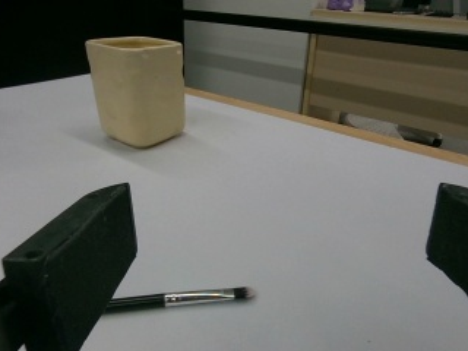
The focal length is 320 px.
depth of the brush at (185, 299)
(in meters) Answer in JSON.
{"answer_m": 0.185}

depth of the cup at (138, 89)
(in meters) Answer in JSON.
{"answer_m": 0.324}

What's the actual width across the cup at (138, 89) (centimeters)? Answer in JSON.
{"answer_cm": 9.7}

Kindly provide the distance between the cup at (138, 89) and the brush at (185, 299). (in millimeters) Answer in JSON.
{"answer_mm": 225}

